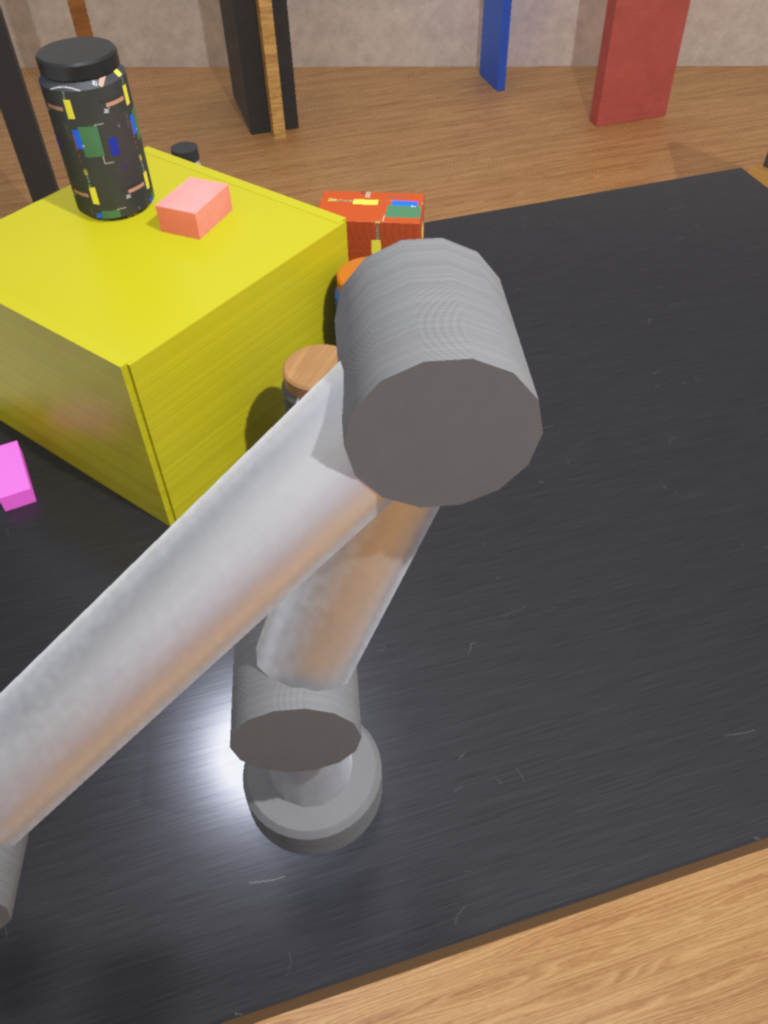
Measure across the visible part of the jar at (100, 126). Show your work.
Actual size: about 7.1 cm
Opposite edges: (57, 140), (135, 116)
Size in the image = sqrt((135 - 57)^2 + (140 - 116)^2) = 82 px
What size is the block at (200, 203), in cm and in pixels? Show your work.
Actual size: about 7.1 cm
Opposite edges: (166, 231), (224, 184)
Size in the image = sqrt((224 - 166)^2 + (231 - 184)^2) = 75 px
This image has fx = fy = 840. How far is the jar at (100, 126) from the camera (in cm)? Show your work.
Depth = focal length * actual size / size in the image = 840 * 7.1 / 82 = 72.7 cm
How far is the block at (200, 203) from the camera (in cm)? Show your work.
Depth = focal length * actual size / size in the image = 840 * 7.1 / 75 = 79.5 cm
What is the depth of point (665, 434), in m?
0.852
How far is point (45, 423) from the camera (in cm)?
81.5
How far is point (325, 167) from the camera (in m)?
3.206
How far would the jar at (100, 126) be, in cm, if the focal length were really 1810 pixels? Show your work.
Depth = focal length * actual size / size in the image = 1810 * 7.1 / 82 = 156.7 cm
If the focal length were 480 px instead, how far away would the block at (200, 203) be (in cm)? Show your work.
Depth = focal length * actual size / size in the image = 480 * 7.1 / 75 = 45.4 cm
